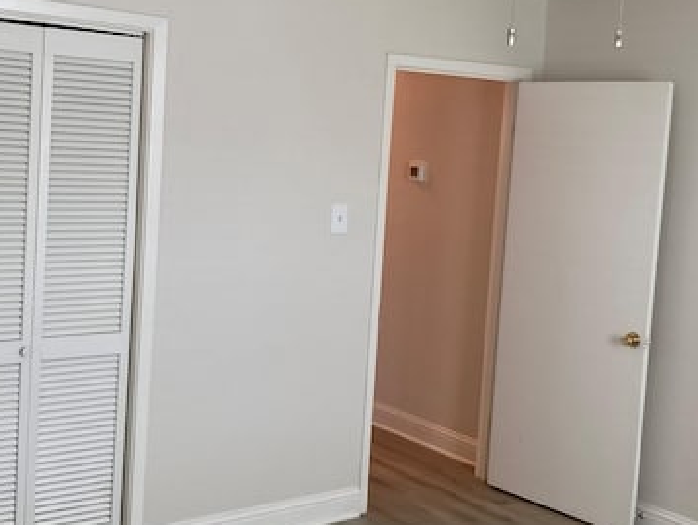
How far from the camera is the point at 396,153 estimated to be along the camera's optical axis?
5790 millimetres

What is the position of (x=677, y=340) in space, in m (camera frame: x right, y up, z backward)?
(1.40, -0.33, -4.38)

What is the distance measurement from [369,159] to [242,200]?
66 cm

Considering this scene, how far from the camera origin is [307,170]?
4139 millimetres

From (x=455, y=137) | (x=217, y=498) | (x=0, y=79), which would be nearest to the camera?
(x=0, y=79)

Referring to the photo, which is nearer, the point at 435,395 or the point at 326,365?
the point at 326,365

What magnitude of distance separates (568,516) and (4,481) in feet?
8.09

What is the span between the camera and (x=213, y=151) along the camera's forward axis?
3.85m

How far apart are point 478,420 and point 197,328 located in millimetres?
1888

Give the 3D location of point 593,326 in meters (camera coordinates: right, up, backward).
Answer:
(1.07, -0.28, -4.51)

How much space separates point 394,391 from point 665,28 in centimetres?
250

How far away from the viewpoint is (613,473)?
4.46 metres

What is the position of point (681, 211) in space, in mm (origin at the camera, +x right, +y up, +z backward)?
(1407, 215, -4357)

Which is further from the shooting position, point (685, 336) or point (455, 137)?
point (455, 137)

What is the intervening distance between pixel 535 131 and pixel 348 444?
65.1 inches

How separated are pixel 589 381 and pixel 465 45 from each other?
1.59 m

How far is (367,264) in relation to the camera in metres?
4.41

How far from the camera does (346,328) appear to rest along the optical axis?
4.37 meters

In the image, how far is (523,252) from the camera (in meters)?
4.77

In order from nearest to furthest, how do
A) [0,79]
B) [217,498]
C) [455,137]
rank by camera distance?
1. [0,79]
2. [217,498]
3. [455,137]

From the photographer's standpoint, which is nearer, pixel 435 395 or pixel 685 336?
pixel 685 336

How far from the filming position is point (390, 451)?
547 cm

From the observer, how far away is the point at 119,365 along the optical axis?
379 centimetres
